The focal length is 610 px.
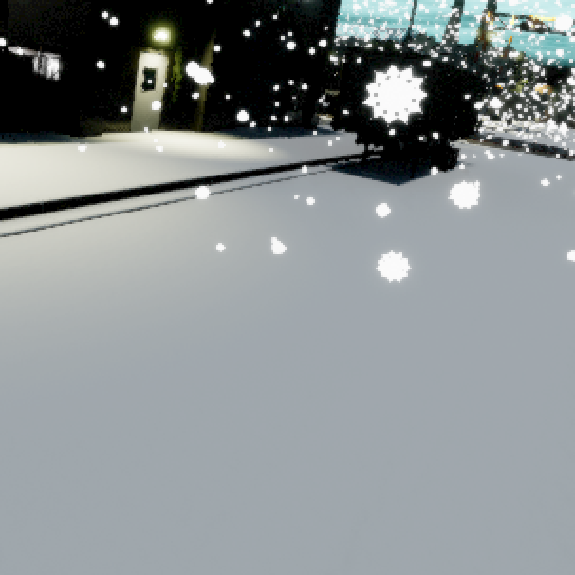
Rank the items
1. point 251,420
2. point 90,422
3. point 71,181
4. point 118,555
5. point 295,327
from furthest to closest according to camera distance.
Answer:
point 71,181, point 295,327, point 251,420, point 90,422, point 118,555

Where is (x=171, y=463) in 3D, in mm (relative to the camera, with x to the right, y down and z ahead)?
(-780, 1130, 4090)

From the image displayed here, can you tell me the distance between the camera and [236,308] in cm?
682

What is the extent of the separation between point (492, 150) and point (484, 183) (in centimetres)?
1698

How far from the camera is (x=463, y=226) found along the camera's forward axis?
13.7 meters

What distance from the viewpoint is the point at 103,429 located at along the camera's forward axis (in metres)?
4.22

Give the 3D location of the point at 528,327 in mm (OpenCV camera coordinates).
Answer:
(2828, 404, 8303)

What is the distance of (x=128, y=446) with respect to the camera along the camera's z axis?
13.6ft

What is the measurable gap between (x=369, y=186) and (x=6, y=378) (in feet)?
44.1

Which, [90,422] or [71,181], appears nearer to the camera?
[90,422]

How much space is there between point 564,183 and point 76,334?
2449cm

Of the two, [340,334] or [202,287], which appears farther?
[202,287]

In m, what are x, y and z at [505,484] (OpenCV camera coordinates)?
(1.44, 1.32, 4.86)

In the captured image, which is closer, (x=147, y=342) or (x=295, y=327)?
(x=147, y=342)

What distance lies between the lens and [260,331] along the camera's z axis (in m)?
6.40

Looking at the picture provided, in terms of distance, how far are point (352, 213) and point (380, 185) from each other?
4.79 meters

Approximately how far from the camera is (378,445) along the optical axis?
4.93 m

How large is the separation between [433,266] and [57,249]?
5815 millimetres

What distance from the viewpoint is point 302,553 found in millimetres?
3701

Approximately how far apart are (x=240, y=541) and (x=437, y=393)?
2853 millimetres

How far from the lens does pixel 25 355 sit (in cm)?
487

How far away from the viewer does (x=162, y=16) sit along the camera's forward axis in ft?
55.4

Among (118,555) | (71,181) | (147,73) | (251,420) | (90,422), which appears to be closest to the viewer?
(118,555)
